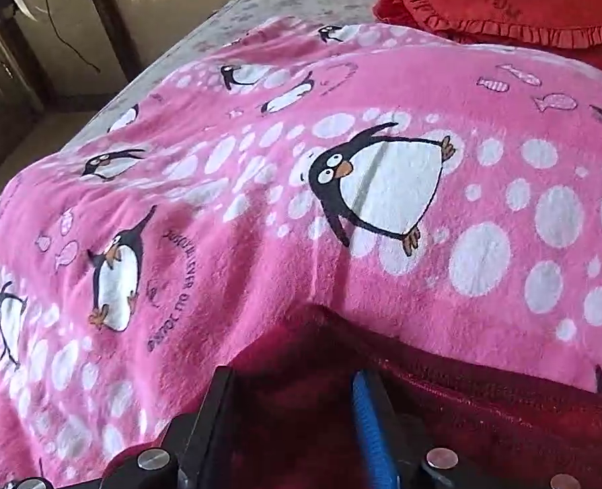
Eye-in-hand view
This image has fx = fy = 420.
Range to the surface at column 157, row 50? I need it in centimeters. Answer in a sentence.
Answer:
Its depth is about 138.9cm.
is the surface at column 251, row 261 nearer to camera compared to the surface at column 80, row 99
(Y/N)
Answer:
Y.
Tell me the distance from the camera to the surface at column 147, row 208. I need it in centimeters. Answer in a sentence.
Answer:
I'd say 18.6cm.
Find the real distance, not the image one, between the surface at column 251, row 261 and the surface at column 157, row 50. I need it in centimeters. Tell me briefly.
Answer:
About 154.0cm, straight-line.
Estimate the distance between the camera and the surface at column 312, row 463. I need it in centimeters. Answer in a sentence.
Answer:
It's 10.5cm away.
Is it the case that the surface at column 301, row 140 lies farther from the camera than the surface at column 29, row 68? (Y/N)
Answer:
N.
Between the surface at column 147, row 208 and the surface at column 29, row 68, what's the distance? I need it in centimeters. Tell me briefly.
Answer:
About 218.2cm, straight-line.
